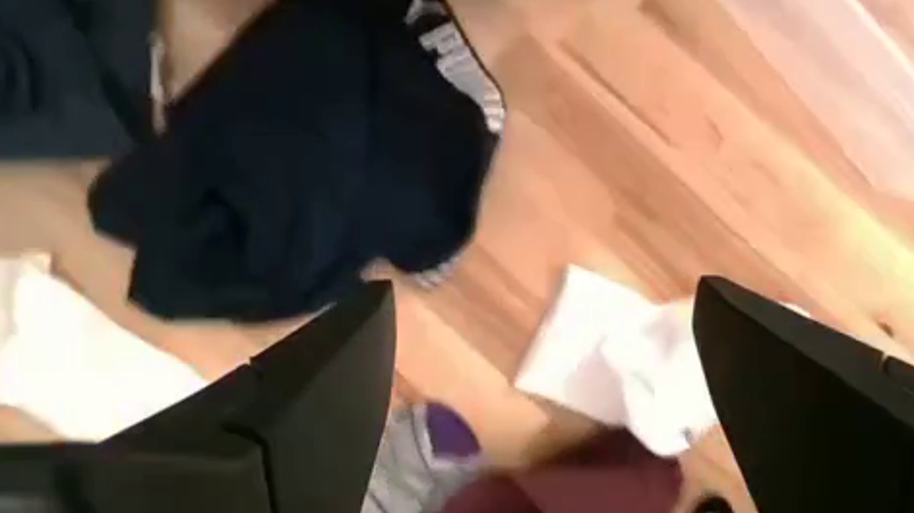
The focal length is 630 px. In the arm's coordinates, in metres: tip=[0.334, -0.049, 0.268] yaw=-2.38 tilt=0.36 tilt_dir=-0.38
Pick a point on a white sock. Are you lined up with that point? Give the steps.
White sock: pixel (639, 359)
Spot straight below the gripper: (582, 212)
Gap right in the image ≈ 0.035 m
Gap up in the image ≈ -0.087 m
Image right, in the arm's axes = (cos(yaw), sin(yaw)) = (cos(-2.38), sin(-2.38)) = (-0.724, -0.690)
Image up, in the arm's axes = (-sin(yaw), cos(yaw)) = (0.690, -0.724)
Move = gap right * image right + gap up * image up = 0.035 * (-0.724, -0.690) + (-0.087) * (0.690, -0.724) = (-0.085, 0.039) m
New position = tip + move = (0.334, -0.049) + (-0.085, 0.039) = (0.249, -0.010) m
Distance to move = sqrt((-0.085)^2 + 0.039^2) = 0.094 m
Lined up (within 0.02 m)? 0.094 >= 0.02, so no
